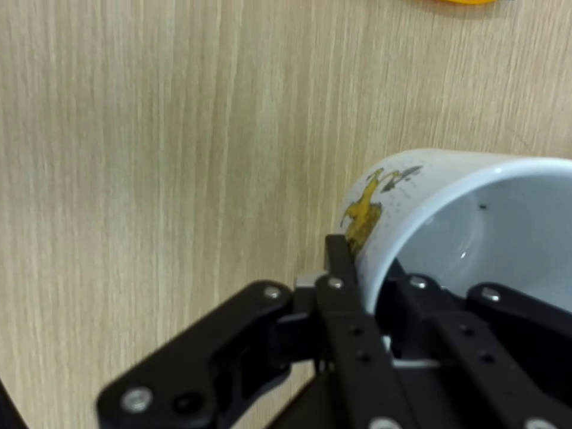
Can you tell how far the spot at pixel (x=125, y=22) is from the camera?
The depth of the spot at pixel (x=125, y=22) is 211 mm.

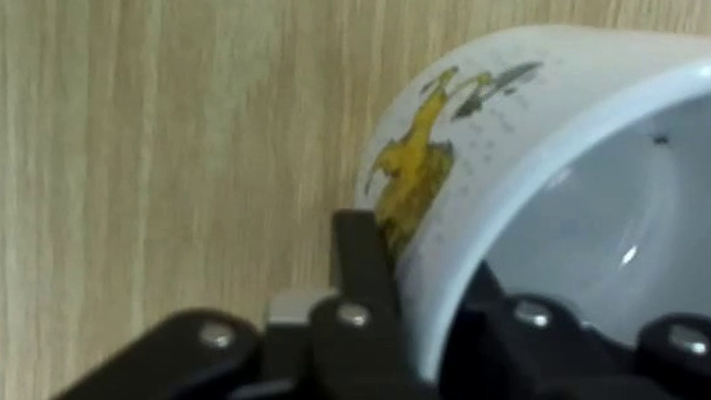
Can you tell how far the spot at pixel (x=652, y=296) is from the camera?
The depth of the spot at pixel (x=652, y=296) is 225 mm.

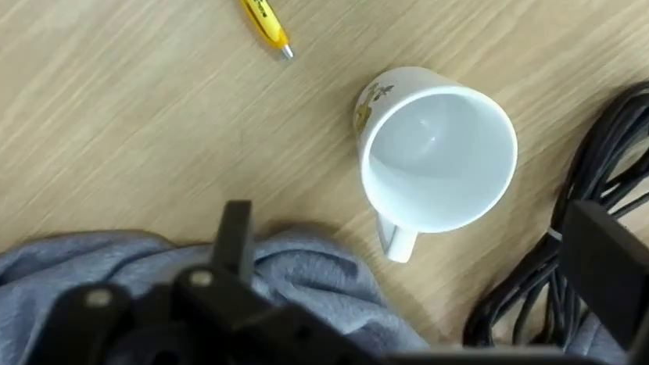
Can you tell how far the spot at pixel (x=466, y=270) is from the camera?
The depth of the spot at pixel (x=466, y=270) is 489 mm.

